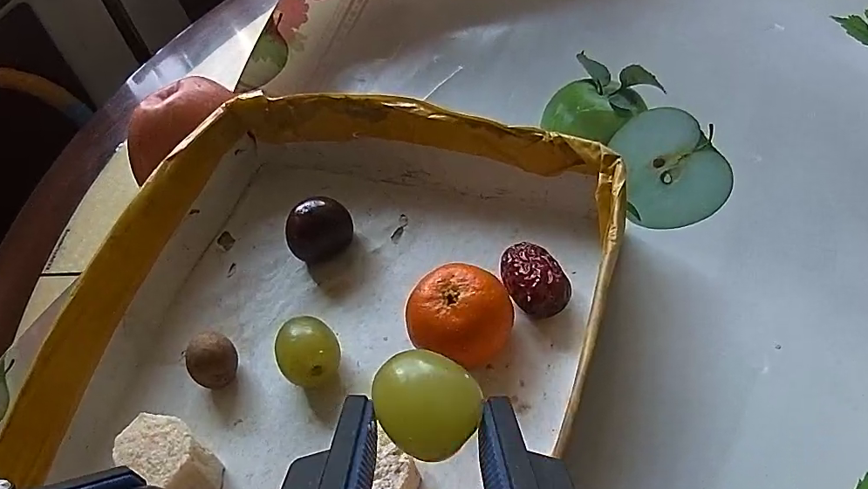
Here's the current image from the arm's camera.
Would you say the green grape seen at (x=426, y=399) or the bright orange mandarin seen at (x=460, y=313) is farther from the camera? My answer is the bright orange mandarin.
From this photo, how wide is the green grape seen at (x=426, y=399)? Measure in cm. My estimate is 2.5 centimeters.
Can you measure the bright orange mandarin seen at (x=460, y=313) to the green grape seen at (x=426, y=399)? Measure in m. Straight line: 0.060 meters.
